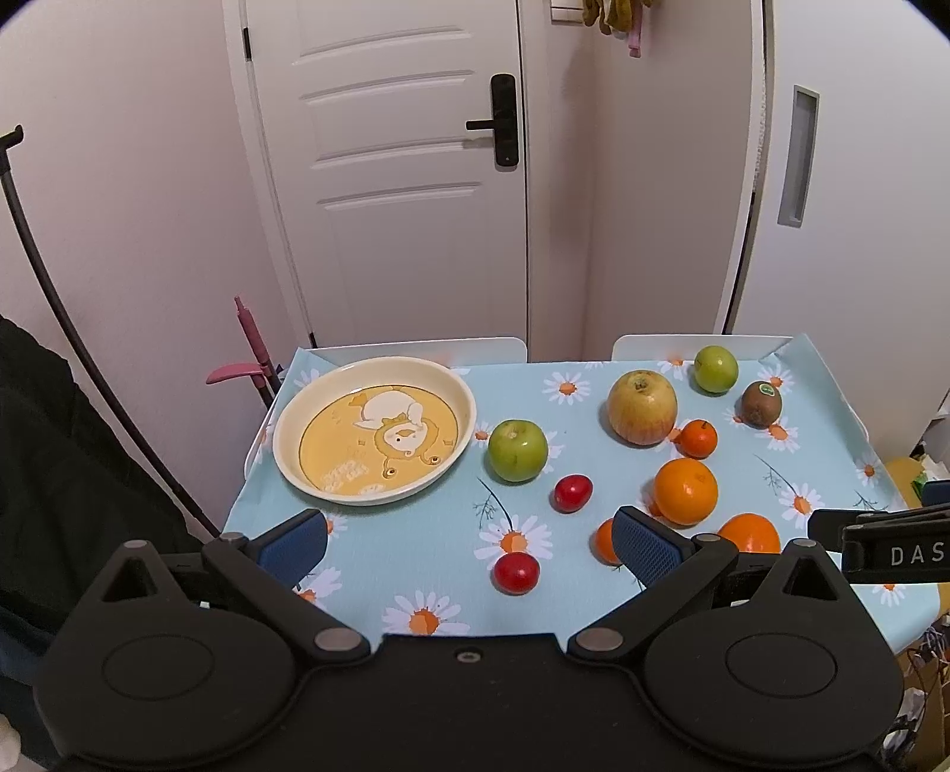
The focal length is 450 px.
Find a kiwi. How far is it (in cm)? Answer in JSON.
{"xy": [761, 404], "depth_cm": 40.5}
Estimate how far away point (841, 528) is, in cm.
13.4
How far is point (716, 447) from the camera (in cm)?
40.7
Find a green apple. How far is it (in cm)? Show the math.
Pixel: (516, 449)
Edges: (517, 419), (517, 484)
Apparent size = 484 - 419 = 65 px
Real size ≈ 5.6 cm
Depth = focal length × real size / apparent size = 450 × 5.6 / 65 = 38.8 cm
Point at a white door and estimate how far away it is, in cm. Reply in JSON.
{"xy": [392, 178], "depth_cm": 115.6}
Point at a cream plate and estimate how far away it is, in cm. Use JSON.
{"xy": [285, 439], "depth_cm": 41.8}
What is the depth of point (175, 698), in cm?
4.0
